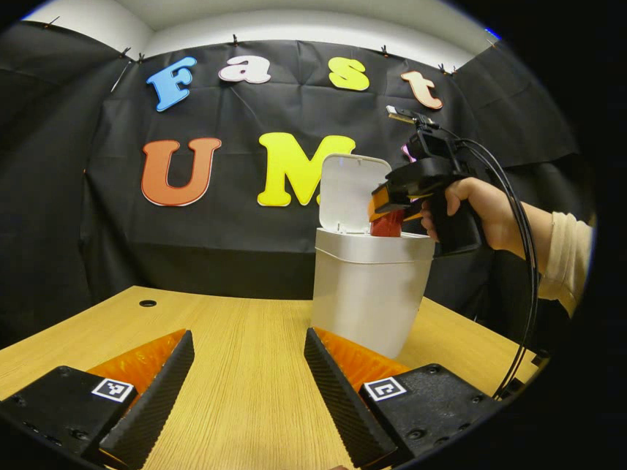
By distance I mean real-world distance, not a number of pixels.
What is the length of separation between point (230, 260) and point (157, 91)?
858 mm

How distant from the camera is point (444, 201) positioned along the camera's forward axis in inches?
10.29

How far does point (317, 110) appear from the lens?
0.808 metres

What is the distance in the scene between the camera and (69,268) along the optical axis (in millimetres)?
479

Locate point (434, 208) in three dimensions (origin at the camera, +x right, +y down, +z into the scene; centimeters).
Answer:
(16.3, -3.8, 27.9)

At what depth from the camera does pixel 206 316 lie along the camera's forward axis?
0.527 meters

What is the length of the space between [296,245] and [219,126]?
0.559 metres

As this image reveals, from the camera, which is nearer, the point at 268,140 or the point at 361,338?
the point at 361,338

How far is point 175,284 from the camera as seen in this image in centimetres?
67.8

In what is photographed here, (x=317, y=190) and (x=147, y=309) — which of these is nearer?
(x=147, y=309)

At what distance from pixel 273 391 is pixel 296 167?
0.729 m

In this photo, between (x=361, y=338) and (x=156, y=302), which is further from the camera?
(x=156, y=302)

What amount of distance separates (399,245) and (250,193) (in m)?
0.549

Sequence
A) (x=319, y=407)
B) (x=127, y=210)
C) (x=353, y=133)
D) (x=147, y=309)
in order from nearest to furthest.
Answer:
(x=319, y=407) → (x=147, y=309) → (x=127, y=210) → (x=353, y=133)

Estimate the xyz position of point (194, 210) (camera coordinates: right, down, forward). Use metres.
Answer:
(-0.387, -0.093, 0.691)

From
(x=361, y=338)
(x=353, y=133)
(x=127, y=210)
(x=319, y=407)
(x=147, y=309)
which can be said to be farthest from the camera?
(x=353, y=133)

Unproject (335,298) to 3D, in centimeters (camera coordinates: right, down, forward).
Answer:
(4.0, 11.7, 37.4)

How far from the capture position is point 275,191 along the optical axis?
75.6 cm

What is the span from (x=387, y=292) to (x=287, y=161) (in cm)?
60.0

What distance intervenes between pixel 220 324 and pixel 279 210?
1.455 feet

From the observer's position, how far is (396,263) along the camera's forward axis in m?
0.352

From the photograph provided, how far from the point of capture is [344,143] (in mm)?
831

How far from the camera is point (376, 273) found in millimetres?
347
